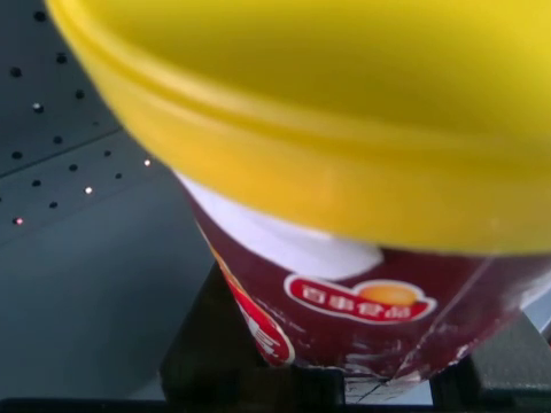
Which of the surface at <0, 64> or the surface at <23, 170> is the shorter distance from the camera?

The surface at <0, 64>.

please estimate depth for the surface at <86, 95>
Measure in millimetres.

~247 millimeters.

Find which of the surface at <44, 21> and the surface at <62, 173> lies farther from the camera.

The surface at <62, 173>.

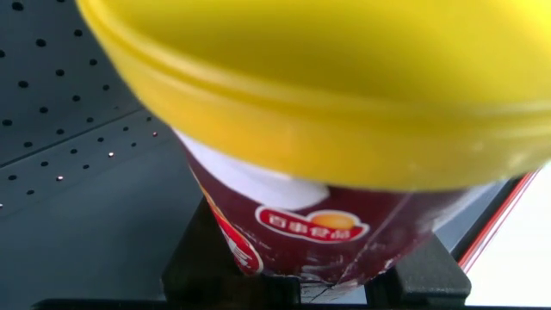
Which of the surface at <96, 127> or the surface at <6, 98> is the shorter distance from the camera?

The surface at <6, 98>.

please estimate depth for the surface at <485, 219>
Measure in millimetres.

~297 millimeters.

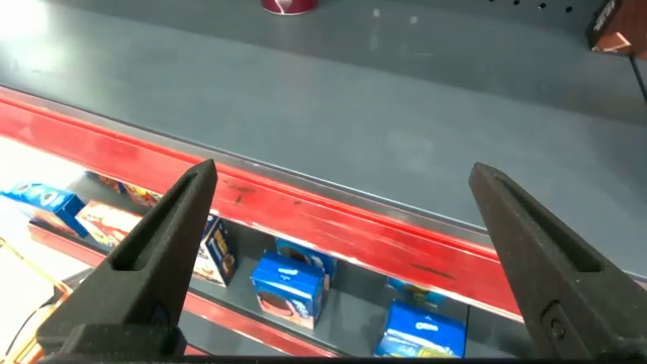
Which of the surface at <37, 28> or the surface at <218, 116> is the shorter distance from the camera?

The surface at <218, 116>.

please estimate depth for the surface at <348, 195>
Measure in millimetres.

~177 millimeters.

